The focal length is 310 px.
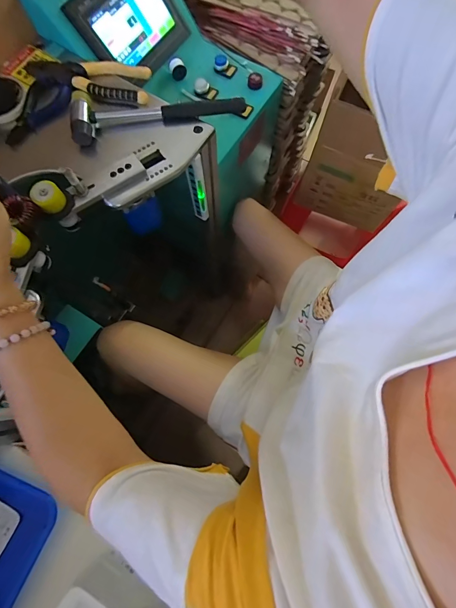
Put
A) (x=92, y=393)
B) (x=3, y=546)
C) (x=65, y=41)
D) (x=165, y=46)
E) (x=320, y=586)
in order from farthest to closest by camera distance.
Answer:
(x=165, y=46)
(x=65, y=41)
(x=3, y=546)
(x=92, y=393)
(x=320, y=586)

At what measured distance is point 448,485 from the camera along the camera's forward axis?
0.152 metres

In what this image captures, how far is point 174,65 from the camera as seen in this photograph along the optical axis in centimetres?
60.8

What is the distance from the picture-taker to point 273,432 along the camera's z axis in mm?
339

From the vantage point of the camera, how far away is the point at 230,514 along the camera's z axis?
22.3cm

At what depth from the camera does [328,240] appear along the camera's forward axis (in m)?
1.235

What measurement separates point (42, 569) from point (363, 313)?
0.545m

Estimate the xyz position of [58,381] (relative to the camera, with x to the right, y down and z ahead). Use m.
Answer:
(-0.155, 0.071, 0.286)

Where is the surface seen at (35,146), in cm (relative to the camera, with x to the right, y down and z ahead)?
(-30.2, -24.8, 49.1)

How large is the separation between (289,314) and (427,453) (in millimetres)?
486

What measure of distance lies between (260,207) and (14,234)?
1.701ft

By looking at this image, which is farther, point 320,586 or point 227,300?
point 227,300

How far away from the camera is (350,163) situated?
2.042ft

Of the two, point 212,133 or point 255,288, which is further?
point 255,288

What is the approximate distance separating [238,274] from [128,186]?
0.724m

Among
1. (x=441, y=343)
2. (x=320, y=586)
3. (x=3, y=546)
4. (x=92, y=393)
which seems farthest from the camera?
(x=3, y=546)

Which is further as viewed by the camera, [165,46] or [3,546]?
[165,46]

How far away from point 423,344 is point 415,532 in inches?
4.12

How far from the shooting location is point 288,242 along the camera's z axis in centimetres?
74.4

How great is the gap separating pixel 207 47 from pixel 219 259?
0.592 m

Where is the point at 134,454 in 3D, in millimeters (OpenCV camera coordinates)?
(-87, 140, 292)

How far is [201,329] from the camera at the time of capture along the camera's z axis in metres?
1.245

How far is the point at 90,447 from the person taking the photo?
0.269 meters
